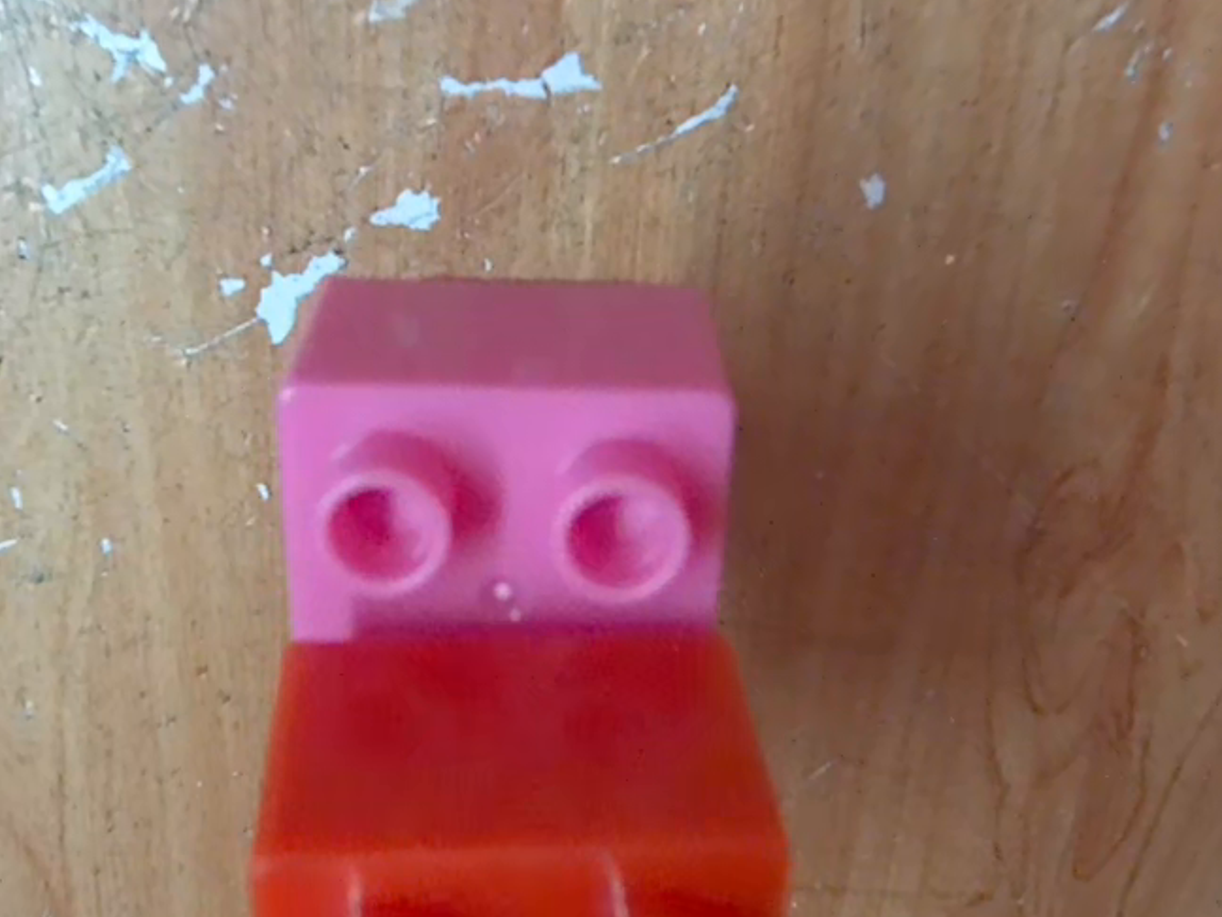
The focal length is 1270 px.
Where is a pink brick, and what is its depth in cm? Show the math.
Position in the image: (498, 421)
Endpoints: (280, 460), (728, 460)
Size in pixels = 728 - 280 = 448 px
True size ≈ 2.9 cm
Distance from the camera = focal length × true size / size in pixels = 1270 × 2.9 / 448 = 8.2 cm
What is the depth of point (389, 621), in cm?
8.5
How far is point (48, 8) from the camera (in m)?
0.17
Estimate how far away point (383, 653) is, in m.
0.08
